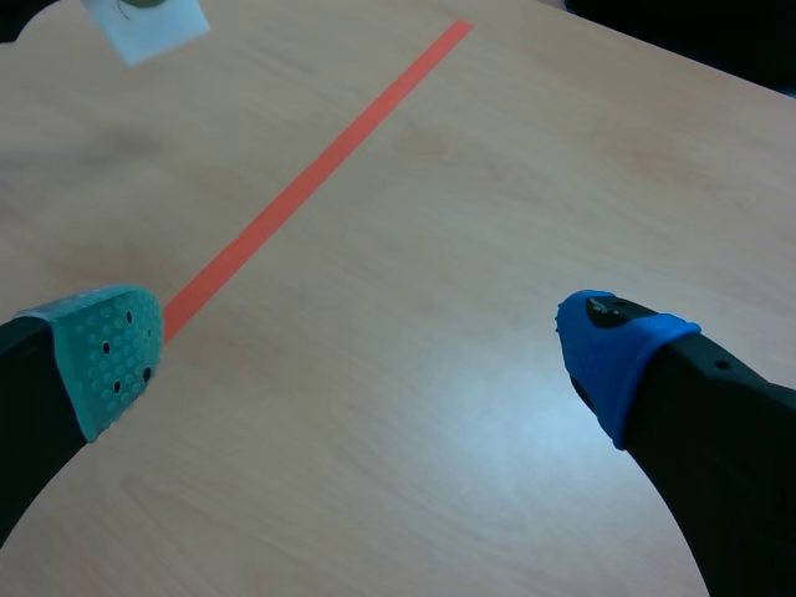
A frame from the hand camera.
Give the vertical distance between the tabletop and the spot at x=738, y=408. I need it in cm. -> 24.0 cm
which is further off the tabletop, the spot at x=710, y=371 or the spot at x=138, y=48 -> the spot at x=710, y=371
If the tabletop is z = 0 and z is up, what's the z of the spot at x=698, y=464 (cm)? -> 22.9 cm
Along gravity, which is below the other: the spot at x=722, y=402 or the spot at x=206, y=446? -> the spot at x=206, y=446
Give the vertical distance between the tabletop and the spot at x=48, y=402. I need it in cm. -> 21.2 cm
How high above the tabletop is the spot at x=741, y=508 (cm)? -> 23.4 cm
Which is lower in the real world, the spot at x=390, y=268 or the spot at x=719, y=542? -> the spot at x=390, y=268
